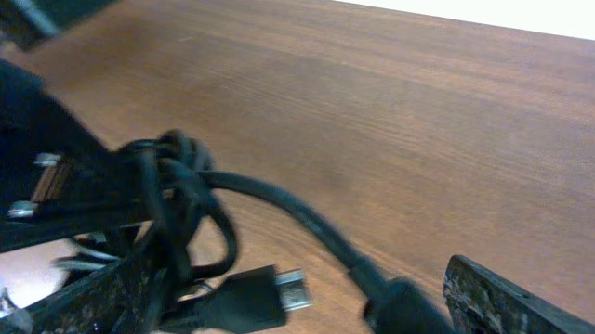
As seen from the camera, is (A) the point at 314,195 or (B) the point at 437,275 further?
(A) the point at 314,195

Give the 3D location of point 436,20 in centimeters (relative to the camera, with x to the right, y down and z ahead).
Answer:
(21.9, -22.4, 46.3)

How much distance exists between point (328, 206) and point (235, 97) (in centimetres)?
22.4

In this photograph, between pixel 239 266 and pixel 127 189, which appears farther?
pixel 239 266

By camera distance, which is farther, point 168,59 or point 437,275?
point 168,59

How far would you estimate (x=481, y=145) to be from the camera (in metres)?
0.343

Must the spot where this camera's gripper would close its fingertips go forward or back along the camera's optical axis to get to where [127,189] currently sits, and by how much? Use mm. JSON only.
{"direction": "forward", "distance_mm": 57}

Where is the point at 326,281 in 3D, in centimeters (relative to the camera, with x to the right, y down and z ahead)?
(3.1, 11.4, 29.6)

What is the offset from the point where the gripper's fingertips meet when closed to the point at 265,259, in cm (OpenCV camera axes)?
(-3.1, 6.4, 22.3)

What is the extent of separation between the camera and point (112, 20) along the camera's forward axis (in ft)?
2.088

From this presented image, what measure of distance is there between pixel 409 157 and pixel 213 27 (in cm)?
42.9

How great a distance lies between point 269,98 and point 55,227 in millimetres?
340

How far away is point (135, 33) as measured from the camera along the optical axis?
23.38 inches

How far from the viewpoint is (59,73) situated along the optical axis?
0.567m

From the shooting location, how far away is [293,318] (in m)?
0.284

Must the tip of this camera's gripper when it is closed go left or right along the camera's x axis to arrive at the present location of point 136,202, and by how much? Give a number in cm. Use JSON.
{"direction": "left", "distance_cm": 8.2}

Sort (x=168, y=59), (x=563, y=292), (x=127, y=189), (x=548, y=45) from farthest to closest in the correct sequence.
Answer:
(x=168, y=59) > (x=548, y=45) > (x=563, y=292) > (x=127, y=189)

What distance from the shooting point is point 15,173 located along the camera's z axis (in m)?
0.114

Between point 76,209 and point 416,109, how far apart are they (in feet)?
1.200

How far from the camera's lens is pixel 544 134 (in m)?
0.337

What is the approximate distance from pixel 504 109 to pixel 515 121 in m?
0.019

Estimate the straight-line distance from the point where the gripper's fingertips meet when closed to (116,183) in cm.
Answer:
10.5

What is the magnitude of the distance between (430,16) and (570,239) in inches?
14.25

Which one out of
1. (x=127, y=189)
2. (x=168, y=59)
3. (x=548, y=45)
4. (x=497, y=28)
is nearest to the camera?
(x=127, y=189)

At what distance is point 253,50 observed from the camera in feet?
1.646

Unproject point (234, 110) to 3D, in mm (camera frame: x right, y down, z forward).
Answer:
(-87, -79, 436)

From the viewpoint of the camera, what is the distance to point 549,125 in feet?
1.118
